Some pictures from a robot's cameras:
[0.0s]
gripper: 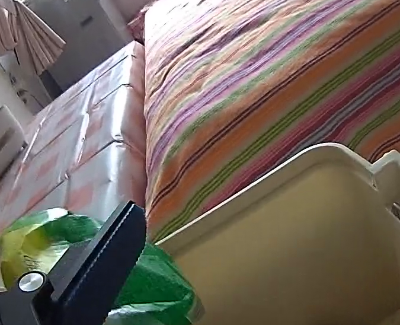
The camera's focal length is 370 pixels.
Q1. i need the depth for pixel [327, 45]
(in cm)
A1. 34.7 cm.

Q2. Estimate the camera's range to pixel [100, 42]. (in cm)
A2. 216.4 cm.

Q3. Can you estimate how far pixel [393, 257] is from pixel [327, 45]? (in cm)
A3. 22.3 cm.

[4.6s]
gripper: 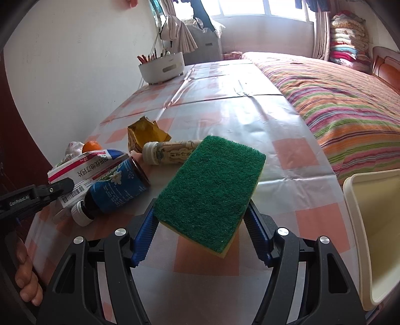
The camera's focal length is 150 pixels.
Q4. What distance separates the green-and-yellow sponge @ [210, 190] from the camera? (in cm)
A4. 10.3 cm.

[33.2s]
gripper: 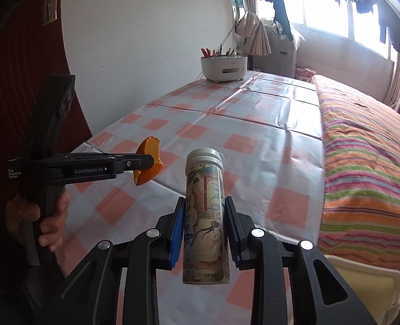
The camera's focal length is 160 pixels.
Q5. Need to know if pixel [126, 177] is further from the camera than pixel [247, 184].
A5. Yes.

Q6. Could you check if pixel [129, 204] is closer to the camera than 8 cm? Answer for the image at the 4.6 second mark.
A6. No.

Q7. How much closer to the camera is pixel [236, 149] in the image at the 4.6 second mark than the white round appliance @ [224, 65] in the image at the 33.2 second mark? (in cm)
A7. 46.8 cm.

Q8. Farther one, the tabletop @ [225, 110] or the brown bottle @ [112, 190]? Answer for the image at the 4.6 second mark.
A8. The tabletop.

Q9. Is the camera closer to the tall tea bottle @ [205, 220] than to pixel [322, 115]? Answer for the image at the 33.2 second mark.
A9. Yes.

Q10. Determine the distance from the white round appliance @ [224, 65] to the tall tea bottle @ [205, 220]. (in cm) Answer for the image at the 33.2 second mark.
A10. 67.3 cm.

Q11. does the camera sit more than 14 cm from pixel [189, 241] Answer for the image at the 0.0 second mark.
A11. Yes.

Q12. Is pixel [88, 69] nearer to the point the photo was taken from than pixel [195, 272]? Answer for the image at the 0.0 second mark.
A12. No.

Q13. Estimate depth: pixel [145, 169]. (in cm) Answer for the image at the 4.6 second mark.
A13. 21.1 cm.

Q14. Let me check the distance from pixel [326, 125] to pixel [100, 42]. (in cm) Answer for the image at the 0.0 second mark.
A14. 209.6 cm.

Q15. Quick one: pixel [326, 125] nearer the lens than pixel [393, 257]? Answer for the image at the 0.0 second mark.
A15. No.

